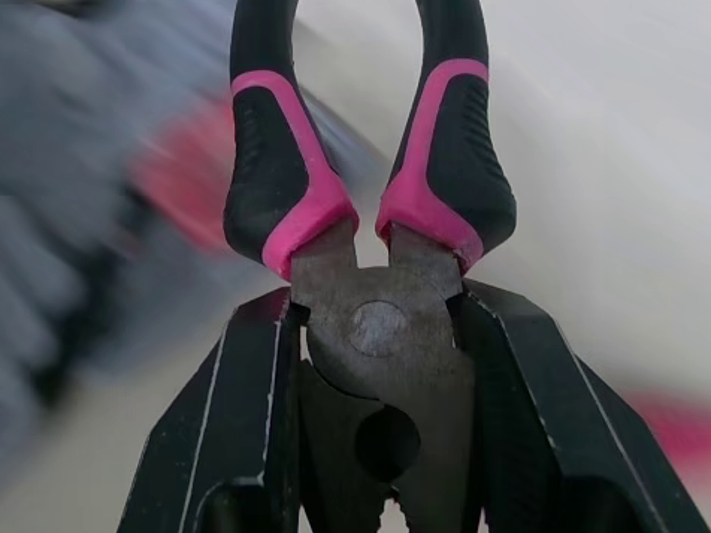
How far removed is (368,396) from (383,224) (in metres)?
0.03

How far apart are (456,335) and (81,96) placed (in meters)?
0.19

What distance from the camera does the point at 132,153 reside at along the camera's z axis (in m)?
0.20

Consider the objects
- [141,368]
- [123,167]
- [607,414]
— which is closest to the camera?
[607,414]

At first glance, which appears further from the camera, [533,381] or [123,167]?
[123,167]

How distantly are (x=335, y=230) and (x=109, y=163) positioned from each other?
14.2cm

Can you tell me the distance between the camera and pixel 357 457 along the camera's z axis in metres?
0.08

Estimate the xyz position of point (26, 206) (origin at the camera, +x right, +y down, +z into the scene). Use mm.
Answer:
(-108, -20, 186)

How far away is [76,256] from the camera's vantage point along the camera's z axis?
0.18 meters

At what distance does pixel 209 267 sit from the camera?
0.601 feet

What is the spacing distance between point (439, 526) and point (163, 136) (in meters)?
0.17

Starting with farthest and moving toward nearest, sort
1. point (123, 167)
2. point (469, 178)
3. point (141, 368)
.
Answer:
1. point (123, 167)
2. point (141, 368)
3. point (469, 178)

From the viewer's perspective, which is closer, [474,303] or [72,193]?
[474,303]

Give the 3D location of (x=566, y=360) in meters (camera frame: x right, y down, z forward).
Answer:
(0.024, 0.011, 0.068)

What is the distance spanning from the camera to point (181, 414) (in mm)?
62

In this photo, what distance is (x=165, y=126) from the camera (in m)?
0.21

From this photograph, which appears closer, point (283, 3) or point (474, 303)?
point (474, 303)

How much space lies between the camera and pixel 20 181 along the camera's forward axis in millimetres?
192

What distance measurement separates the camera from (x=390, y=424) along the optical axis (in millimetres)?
77

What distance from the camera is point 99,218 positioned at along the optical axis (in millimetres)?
190

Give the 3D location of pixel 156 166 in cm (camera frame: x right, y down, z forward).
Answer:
(-6.9, -3.5, 20.1)

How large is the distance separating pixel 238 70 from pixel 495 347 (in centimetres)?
6.6

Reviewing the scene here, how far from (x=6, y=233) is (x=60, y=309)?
3.3cm
